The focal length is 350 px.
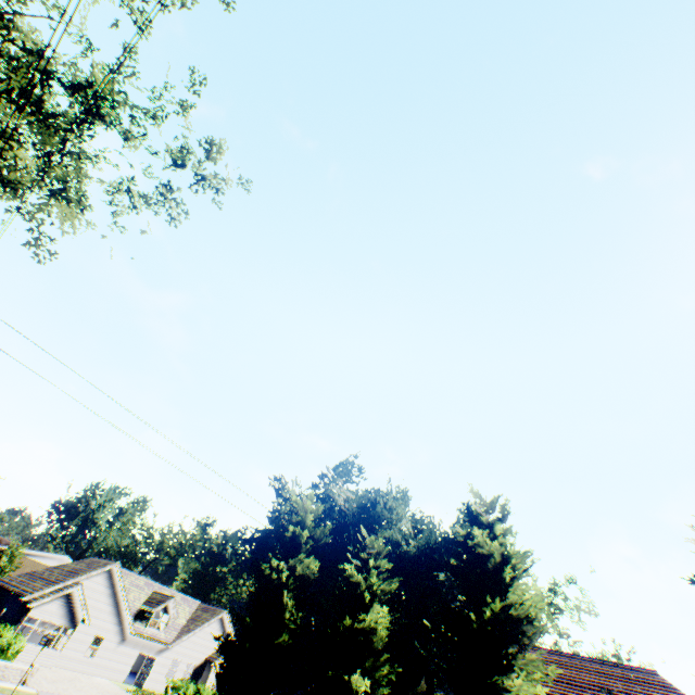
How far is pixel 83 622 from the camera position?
3092cm

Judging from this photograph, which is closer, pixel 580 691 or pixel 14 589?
pixel 580 691

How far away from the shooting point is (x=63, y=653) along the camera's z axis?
29469mm

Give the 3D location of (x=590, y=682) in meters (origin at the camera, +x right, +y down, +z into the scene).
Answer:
(8.80, 12.14, 12.59)

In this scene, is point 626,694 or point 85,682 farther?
point 85,682

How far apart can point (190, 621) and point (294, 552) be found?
120ft

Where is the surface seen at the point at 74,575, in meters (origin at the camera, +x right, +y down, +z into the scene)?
(-24.88, 20.72, 31.66)

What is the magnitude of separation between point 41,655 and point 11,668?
10254 mm

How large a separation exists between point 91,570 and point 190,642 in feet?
46.4

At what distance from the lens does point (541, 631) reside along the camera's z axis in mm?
9453

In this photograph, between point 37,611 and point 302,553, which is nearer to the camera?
point 302,553

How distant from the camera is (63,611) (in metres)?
29.2

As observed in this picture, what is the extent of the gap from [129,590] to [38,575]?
841 cm

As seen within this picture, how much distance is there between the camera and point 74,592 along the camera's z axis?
98.7 feet

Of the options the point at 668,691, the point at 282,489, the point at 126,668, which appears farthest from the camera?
the point at 126,668

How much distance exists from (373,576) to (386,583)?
5.28ft

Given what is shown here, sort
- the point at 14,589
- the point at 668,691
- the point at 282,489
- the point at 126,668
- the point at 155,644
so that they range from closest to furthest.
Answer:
the point at 668,691, the point at 282,489, the point at 14,589, the point at 126,668, the point at 155,644

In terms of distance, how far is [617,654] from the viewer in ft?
152

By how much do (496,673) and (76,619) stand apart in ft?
122

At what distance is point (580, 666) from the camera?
13.4 metres

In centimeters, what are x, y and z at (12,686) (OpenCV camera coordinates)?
(-1877, 1901, 1947)

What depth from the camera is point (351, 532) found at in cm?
1689

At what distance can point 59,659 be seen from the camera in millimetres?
29172
